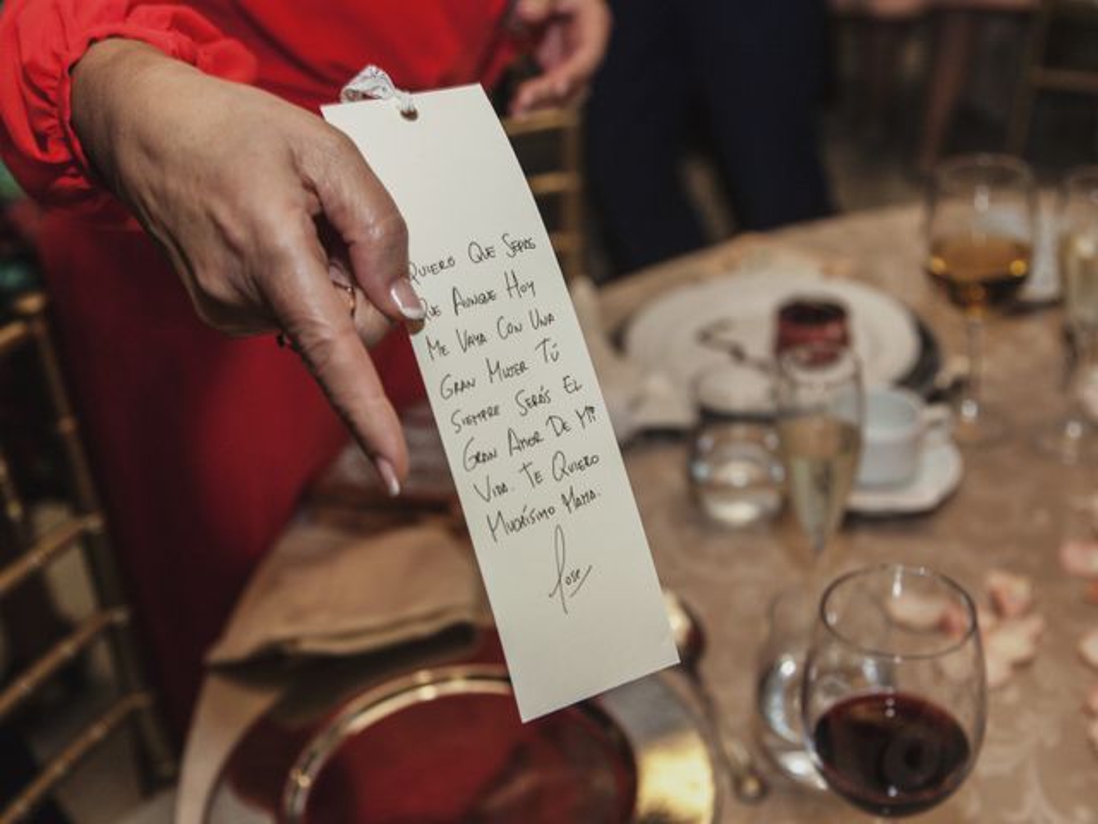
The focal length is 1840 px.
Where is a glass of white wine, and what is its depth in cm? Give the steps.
Pixel: (978, 258)
Edges: (975, 443), (982, 155)
Apparent size = √((982 − 975)² + (443 − 155)²) = 288 px
Real size ≈ 18.9 cm
Depth = focal length × real size / apparent size = 1840 × 18.9 / 288 = 120.8 cm
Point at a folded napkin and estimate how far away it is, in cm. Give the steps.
Pixel: (352, 594)
Edges: (208, 653), (472, 567)
Apparent size = √((472 − 208)² + (653 − 567)²) = 278 px
Real size ≈ 15.5 cm
Depth = focal length × real size / apparent size = 1840 × 15.5 / 278 = 102.6 cm
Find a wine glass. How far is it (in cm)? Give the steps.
Pixel: (817, 512)
Edges: (783, 769), (824, 340)
Apparent size = √((824 − 783)² + (769 − 340)²) = 431 px
Real size ≈ 24.2 cm
Depth = focal length × real size / apparent size = 1840 × 24.2 / 431 = 103.3 cm
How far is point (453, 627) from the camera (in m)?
1.022
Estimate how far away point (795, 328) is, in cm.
119.1
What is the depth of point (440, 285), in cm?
73.7
